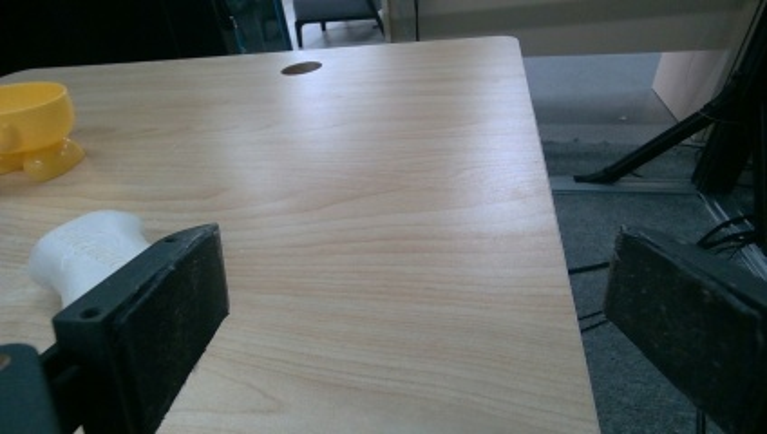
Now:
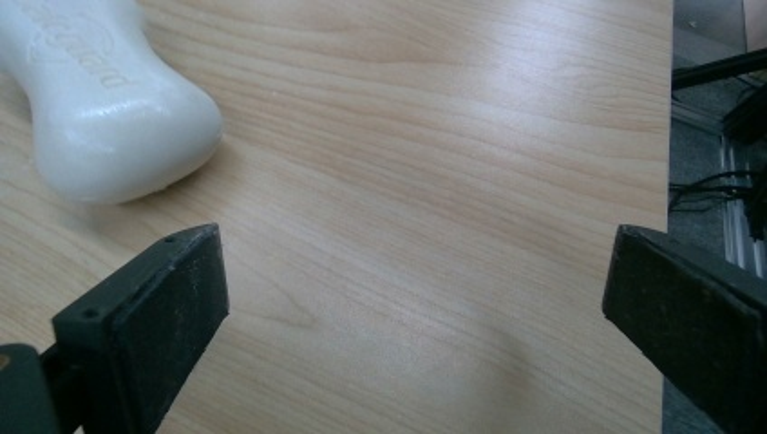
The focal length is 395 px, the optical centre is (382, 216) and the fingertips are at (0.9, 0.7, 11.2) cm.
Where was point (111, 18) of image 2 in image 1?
[119, 230]
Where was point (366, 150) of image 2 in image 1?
[314, 270]
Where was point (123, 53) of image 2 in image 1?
[126, 246]
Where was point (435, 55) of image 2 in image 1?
[360, 192]
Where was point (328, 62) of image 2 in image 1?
[280, 219]
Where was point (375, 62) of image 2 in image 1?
[315, 209]
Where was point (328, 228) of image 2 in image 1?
[287, 332]
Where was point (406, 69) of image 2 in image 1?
[339, 208]
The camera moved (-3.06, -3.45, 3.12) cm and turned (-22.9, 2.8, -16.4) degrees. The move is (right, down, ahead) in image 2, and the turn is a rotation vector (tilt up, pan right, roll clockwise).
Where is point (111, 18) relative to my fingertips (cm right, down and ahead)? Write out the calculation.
Same point in image 1: (119, 230)
Lens distortion: small
Corrected for the turn = (119, 230) rotated by (22.9, -2.8, 16.4) degrees = (90, -29)
Disparity in y = -29 − 18 = -47 px
Pixels from centre = -29 − 216 = -245 px
Depth = (focal length × move down − pixels from centre × move ahead) ÷ disparity = (395 × (-3.45) − (-245) × 3.12) ÷ (-47) = (-1362.75 − (-764.4)) ÷ (-47) = -598.35 ÷ (-47) = 12.7 cm
Right of the camera = (x − centre x) × depth ÷ focal length = (111 − 382) × 12.7 ÷ 395 = -8.7 cm
Down from the camera = (y − centre y) × depth ÷ focal length = (18 − 216) × 12.7 ÷ 395 = -6.4 cm
Offset = (right, down, depth) − fingertips = (-8.7, -6.4, 12.7) − (0.9, 0.7, 11.2) = (-9.6, -7.1, 1.5) cm
Between the fingers? no
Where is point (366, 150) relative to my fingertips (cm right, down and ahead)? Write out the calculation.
Same point in image 1: (314, 270)
Lens distortion: small
Corrected for the turn = (314, 270) rotated by (22.9, -2.8, 16.4) degrees = (301, 85)
Disparity in x = 301 − 366 = -65 px
Pixels from centre = 301 − 382 = -81 px
Depth = (focal length × move right − pixels from centre × move ahead) ÷ disparity = (395 × (-3.06) − (-81) × 3.12) ÷ (-65) = (-1208.7 − (-252.72)) ÷ (-65) = -955.98 ÷ (-65) = 14.7 cm
Right of the camera = (x − centre x) × depth ÷ focal length = (366 − 382) × 14.7 ÷ 395 = -0.6 cm
Down from the camera = (y − centre y) × depth ÷ focal length = (150 − 216) × 14.7 ÷ 395 = -2.5 cm
Offset = (right, down, depth) − fingertips = (-0.6, -2.5, 14.7) − (0.9, 0.7, 11.2) = (-1.5, -3.2, 3.5) cm
Between the fingers? no
